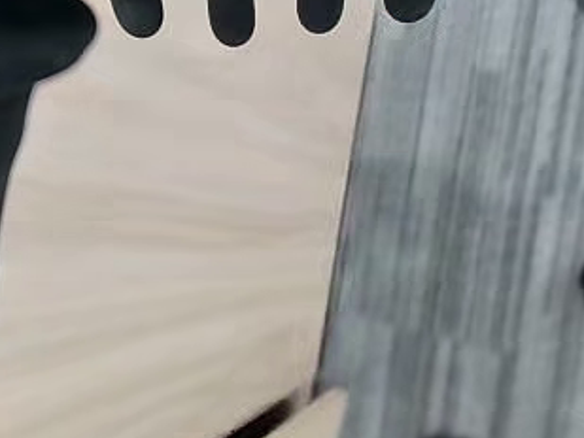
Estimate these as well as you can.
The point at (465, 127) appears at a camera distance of 66.8 cm.
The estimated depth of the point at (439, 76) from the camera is 67.3 cm.
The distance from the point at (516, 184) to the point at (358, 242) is 17.6 cm.
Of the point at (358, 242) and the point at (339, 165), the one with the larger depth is the point at (358, 242).
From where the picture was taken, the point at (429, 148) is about 67.9 cm away.
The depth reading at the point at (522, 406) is 66.4 cm.
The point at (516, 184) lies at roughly 65.5 cm from the camera.
